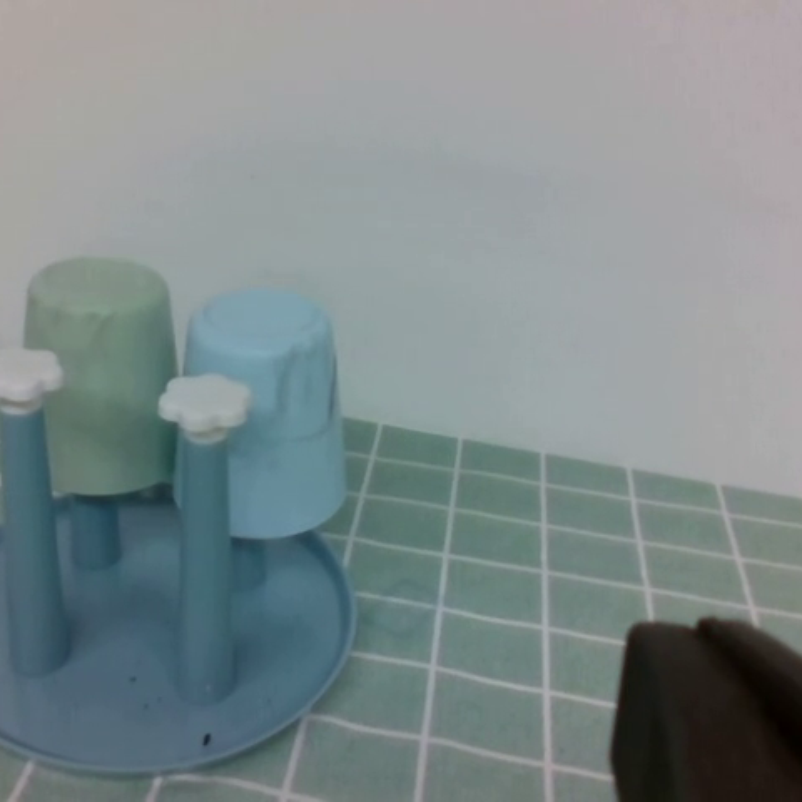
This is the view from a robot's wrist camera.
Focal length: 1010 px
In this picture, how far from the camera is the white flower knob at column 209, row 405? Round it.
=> 30 cm.
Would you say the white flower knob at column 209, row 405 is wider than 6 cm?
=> No
